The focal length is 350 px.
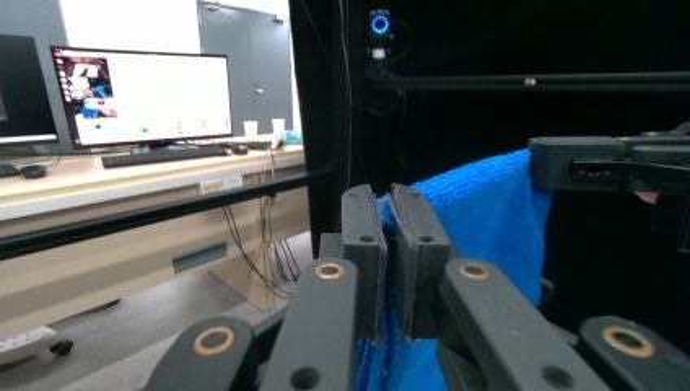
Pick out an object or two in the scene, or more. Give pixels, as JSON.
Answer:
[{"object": "blue ring light", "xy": [378, 25]}]

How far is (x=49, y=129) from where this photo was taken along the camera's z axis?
4.145 feet

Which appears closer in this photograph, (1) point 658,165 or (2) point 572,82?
(1) point 658,165

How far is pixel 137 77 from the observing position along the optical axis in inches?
53.75

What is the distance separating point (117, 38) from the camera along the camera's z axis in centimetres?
296.6

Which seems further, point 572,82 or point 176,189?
point 176,189

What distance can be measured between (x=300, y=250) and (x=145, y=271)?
783 millimetres

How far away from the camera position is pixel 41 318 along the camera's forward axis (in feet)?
3.453

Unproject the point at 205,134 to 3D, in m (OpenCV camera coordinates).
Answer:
(-0.622, -0.273, 1.570)

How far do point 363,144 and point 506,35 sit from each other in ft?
1.935

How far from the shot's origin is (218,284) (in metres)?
1.879

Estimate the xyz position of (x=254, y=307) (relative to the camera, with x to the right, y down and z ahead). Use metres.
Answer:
(-0.435, 0.532, 1.687)

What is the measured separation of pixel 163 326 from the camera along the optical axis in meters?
1.541

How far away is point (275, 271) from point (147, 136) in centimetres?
79.8

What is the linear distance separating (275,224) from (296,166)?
0.885 ft

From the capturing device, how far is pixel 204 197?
0.985 meters

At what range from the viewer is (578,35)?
2.831ft

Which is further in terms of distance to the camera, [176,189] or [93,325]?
[93,325]
